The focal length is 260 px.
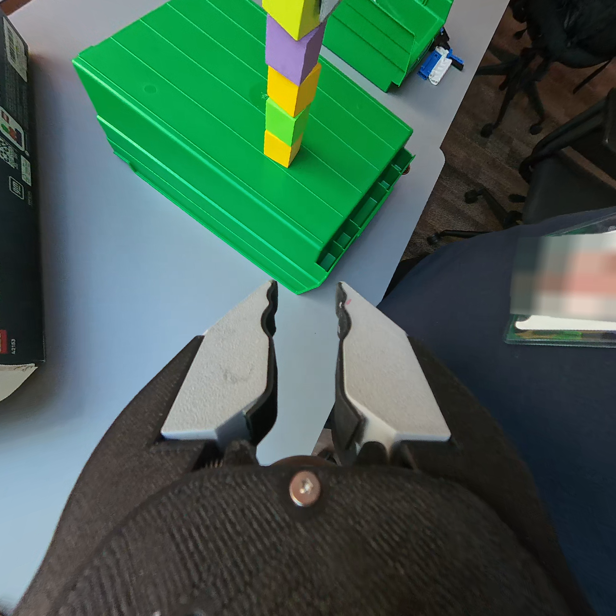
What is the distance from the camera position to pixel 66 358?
0.258 meters

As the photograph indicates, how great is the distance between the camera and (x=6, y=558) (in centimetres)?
21.9

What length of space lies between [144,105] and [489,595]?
0.328m

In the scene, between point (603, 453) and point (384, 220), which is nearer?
point (603, 453)

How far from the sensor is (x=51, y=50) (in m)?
0.320

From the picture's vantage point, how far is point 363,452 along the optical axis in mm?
58

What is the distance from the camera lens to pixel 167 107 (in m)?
0.225

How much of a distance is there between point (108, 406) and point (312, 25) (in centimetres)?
34.1

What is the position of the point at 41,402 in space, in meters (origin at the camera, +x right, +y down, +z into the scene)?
(-0.254, 0.090, 0.246)

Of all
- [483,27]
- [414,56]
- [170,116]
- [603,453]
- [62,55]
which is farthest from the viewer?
[483,27]

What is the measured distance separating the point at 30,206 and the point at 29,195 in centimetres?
1.3

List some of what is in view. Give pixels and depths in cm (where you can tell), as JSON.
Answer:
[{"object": "badge", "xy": [563, 286]}, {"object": "upturned green bin", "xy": [213, 140], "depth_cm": 22.7}]

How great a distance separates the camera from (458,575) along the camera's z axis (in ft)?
0.132

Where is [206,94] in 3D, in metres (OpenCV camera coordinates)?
(-0.092, -0.194, 0.235)

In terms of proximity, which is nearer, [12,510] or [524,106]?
[12,510]

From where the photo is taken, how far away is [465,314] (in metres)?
0.218

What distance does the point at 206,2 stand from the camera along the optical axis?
0.257 metres

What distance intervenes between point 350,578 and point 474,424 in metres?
0.045
